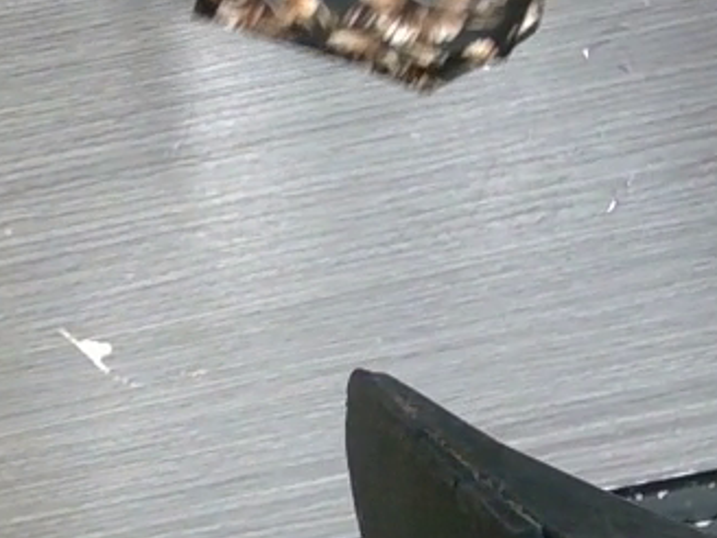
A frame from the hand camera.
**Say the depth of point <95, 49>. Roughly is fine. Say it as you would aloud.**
Thirty centimetres

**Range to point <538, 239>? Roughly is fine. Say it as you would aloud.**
Thirty-six centimetres

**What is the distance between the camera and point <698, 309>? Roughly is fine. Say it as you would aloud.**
Thirty-nine centimetres

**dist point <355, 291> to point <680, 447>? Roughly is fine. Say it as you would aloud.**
Fifteen centimetres

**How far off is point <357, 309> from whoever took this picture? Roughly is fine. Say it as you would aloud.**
Thirty-five centimetres

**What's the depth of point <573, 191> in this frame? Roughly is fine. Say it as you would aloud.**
Thirty-six centimetres

